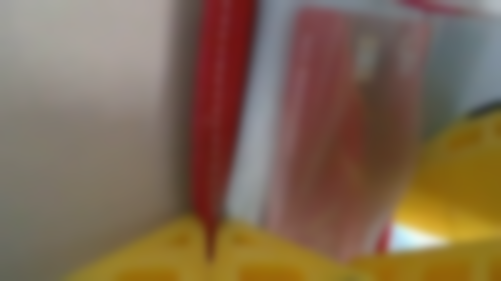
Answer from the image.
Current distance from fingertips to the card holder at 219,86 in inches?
Close to 1.4 in.
